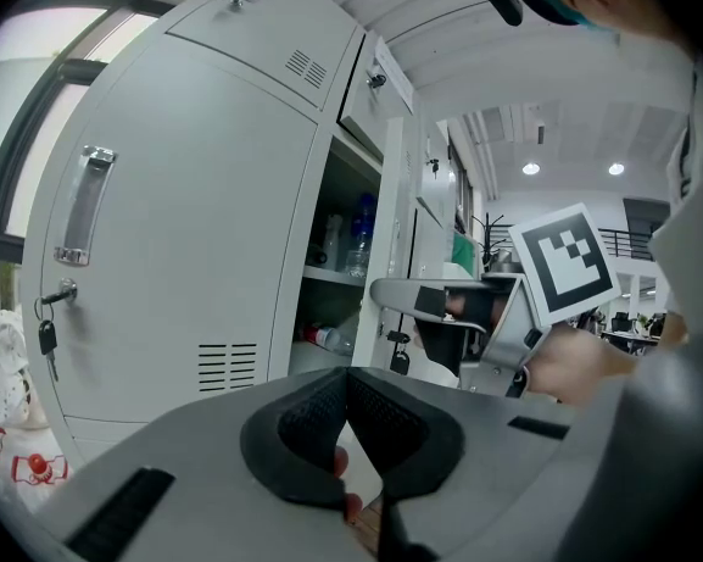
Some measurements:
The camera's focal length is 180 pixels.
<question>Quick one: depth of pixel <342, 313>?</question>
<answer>54.5 cm</answer>
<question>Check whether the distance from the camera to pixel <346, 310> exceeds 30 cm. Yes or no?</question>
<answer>Yes</answer>
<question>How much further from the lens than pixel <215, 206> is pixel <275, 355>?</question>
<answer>6.8 cm</answer>
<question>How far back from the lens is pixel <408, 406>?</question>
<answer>6.5 cm</answer>
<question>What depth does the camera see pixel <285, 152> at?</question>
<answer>19.8 cm</answer>
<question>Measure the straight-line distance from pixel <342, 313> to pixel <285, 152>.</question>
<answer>43.9 cm</answer>
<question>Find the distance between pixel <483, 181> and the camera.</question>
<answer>471.1 cm</answer>
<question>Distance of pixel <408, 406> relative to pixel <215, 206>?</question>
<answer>22.4 cm</answer>
